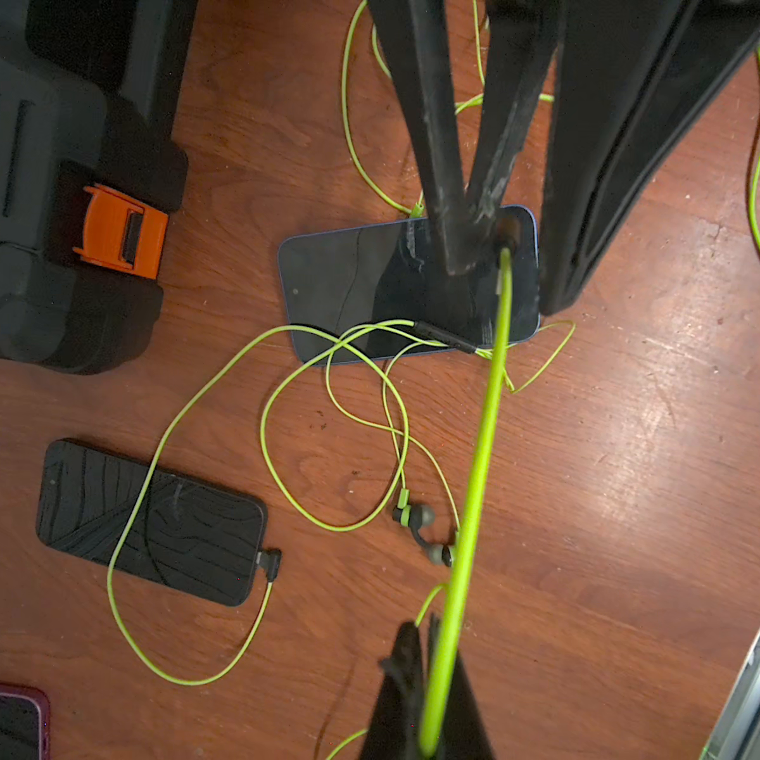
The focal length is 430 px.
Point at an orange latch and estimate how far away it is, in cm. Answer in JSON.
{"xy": [126, 228], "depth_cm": 21.9}
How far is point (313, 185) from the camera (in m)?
0.26
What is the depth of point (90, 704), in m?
0.31
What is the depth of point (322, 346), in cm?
26.4
